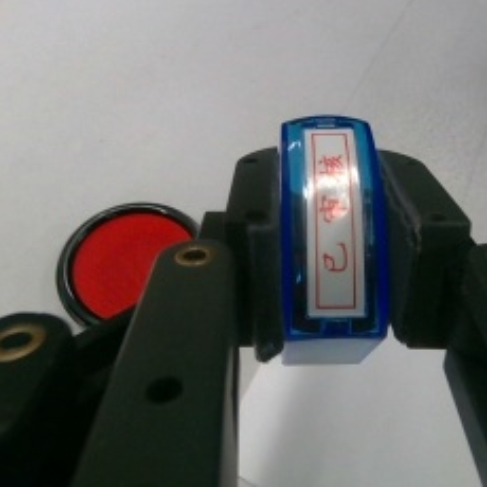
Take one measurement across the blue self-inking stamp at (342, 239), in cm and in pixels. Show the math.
True size ~ 2.0 cm
Endpoints: (282, 241), (386, 239)
Size in the image = sqrt((386 - 282)**2 + (241 - 239)**2) = 104 px
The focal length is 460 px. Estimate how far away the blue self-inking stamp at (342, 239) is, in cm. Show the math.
Depth = focal length * true size / size in the image = 460 * 2.0 / 104 = 8.8 cm
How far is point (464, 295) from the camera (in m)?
0.078
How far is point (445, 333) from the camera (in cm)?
8.6
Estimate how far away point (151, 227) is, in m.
0.218
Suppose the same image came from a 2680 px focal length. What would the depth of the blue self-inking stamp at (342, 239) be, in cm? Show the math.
Depth = focal length * true size / size in the image = 2680 * 2.0 / 104 = 51.5 cm
